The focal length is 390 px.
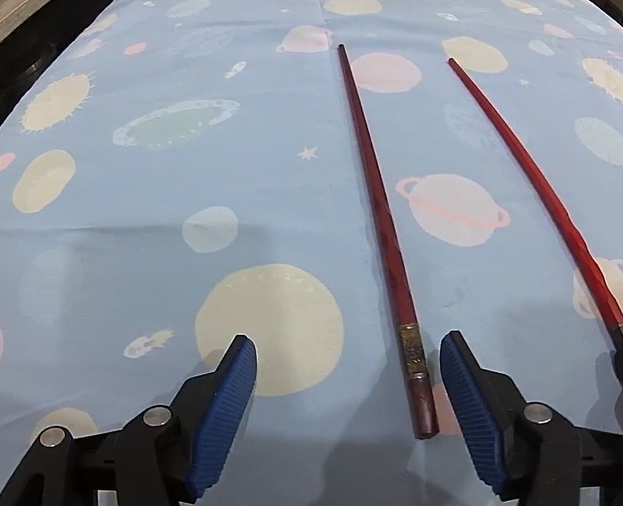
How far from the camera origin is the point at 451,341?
4.26 inches

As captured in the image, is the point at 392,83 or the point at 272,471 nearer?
the point at 272,471

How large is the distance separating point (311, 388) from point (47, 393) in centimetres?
10.7

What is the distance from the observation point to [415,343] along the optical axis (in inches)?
5.04

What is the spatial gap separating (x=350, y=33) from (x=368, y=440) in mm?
261

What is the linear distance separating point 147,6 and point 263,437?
1.324 feet

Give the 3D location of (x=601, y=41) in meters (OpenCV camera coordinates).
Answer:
(0.310, -0.230, 0.281)

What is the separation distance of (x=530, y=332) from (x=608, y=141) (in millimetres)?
164

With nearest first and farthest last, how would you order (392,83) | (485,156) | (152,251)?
(152,251)
(485,156)
(392,83)

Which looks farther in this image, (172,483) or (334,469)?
(334,469)

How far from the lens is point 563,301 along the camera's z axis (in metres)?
0.135

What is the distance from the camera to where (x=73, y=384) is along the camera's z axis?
123mm

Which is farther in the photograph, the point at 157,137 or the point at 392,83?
the point at 392,83

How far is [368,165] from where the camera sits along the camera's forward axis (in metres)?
0.174

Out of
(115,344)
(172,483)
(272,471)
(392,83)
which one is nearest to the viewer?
(172,483)

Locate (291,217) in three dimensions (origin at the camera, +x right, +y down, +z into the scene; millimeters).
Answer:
(-8, -15, 162)

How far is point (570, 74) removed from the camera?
231mm

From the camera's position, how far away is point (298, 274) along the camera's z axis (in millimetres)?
147

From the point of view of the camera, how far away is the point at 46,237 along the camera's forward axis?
0.160m

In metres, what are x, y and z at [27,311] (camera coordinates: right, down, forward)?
(-0.130, 0.028, 0.139)

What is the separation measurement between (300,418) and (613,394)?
0.124 m

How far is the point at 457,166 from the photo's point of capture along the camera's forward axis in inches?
6.91

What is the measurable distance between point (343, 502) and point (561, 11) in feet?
1.686
